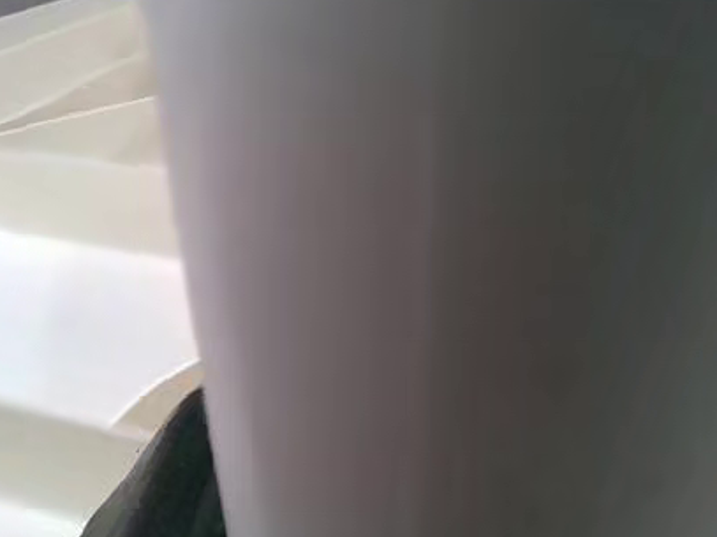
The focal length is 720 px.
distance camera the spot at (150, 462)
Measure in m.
Approximately 0.067 meters.
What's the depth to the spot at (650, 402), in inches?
Around 2.2 inches.
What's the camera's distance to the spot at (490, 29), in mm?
48 millimeters or so.
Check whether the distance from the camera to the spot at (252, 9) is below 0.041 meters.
nope
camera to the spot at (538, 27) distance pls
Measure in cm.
That's 4.7 centimeters.
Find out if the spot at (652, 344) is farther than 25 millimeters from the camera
yep
